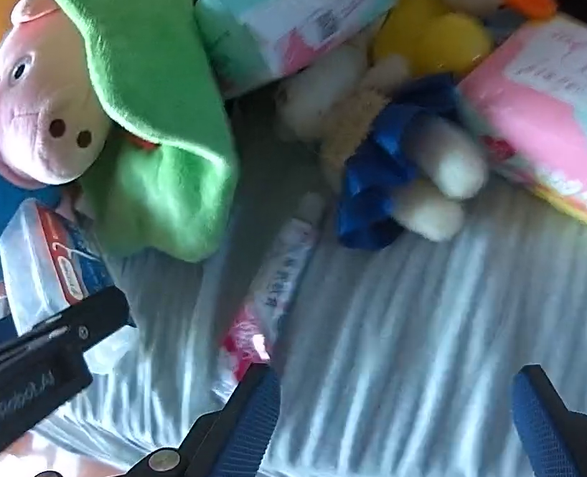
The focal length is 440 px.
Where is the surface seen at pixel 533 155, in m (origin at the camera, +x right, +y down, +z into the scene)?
(0.083, -0.030, 0.137)

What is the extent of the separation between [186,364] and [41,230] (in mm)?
96

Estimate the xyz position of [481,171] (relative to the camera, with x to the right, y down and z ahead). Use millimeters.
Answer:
(64, -24, 142)

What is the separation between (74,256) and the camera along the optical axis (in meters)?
0.20

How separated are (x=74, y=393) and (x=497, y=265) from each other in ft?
0.54

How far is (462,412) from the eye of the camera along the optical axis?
0.14 metres

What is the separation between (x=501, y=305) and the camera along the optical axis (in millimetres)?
150

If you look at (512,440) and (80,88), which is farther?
(80,88)

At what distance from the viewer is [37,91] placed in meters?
0.17

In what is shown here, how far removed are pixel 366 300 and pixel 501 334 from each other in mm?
54

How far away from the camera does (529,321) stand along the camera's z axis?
5.64 inches

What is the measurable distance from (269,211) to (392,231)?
6.1cm

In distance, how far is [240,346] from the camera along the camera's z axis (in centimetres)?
18.0

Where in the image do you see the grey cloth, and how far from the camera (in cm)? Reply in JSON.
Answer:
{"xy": [547, 340], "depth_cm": 13.7}

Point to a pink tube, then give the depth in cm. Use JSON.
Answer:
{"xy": [275, 282], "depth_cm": 18.3}

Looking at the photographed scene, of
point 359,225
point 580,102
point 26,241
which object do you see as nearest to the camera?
point 580,102

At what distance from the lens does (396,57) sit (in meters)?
0.17

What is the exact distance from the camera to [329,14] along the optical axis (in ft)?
0.47

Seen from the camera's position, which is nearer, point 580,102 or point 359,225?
point 580,102
